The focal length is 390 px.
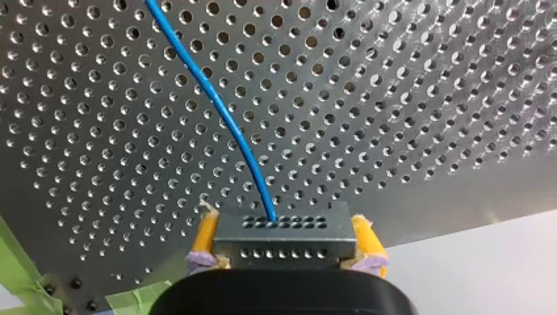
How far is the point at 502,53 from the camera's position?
0.950ft

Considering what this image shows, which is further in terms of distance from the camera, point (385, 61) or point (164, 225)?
point (164, 225)

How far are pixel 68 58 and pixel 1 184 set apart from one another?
13.3cm

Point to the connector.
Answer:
(283, 248)

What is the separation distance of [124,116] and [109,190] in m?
0.071

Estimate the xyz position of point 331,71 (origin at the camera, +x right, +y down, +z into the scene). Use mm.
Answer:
(38, -72, 294)

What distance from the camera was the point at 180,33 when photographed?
0.284 metres

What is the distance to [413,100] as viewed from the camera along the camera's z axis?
30.5 cm

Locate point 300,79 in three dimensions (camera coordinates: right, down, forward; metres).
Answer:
(0.015, -0.067, 0.297)

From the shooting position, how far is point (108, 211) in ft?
1.142

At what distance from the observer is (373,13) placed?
277 millimetres

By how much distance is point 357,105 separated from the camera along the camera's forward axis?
0.306 m

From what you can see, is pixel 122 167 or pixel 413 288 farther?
pixel 413 288

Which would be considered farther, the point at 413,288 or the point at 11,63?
the point at 413,288

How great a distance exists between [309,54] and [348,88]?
4.1cm

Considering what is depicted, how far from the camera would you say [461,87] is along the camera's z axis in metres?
0.301

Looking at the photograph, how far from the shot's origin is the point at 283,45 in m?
0.287
